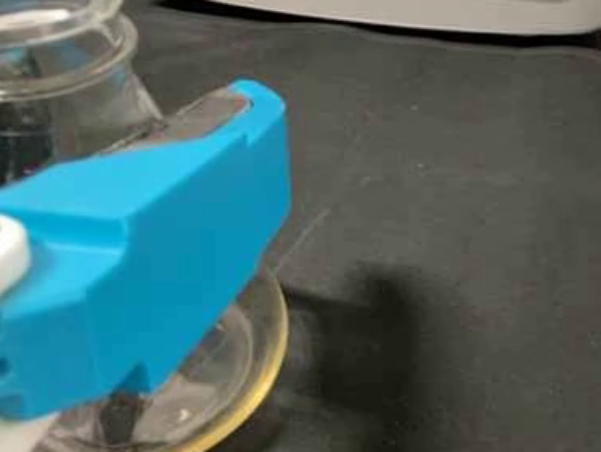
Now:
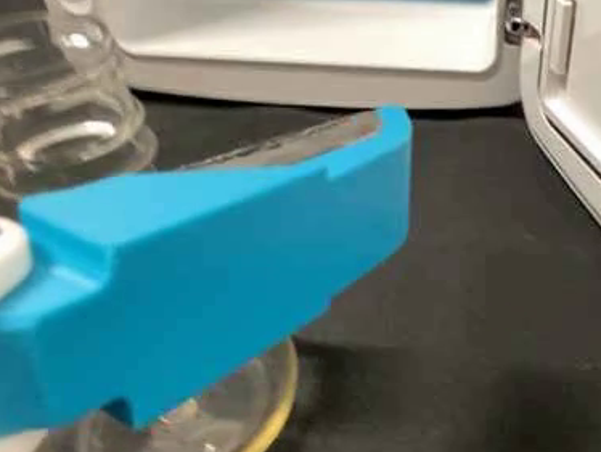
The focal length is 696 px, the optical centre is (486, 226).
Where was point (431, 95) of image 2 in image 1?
[498, 16]
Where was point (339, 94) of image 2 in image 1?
[397, 10]
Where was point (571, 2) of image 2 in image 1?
out of view
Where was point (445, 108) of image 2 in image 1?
[513, 33]
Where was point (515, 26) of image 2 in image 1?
out of view
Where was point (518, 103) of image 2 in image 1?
[598, 29]
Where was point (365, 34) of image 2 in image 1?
out of view
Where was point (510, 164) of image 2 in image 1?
[584, 99]
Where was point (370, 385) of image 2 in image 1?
[418, 339]
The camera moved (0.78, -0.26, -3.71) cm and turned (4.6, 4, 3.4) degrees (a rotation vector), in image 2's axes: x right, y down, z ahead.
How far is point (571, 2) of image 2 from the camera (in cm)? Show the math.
Match in image 1: out of view, so can't triangulate
Depth by eye ≈ 32.7 cm
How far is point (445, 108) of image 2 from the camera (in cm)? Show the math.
Match in image 1: (513, 33)
Lens distortion: small
Corrected for the turn = (513, 33) rotated by (-4.6, -4, -3.4) degrees = (455, 92)
Shift in y = 92 − 108 = -16 px
Pixels from centre = 92 − 226 = -134 px
Depth = (focal length × move down − pixels from centre × move ahead) / shift = (696 × (-0.26) − (-134) × (-3.71)) / (-16) = (-180.96 − 497.14) / (-16) = -678.1 / (-16) = 42.4 cm
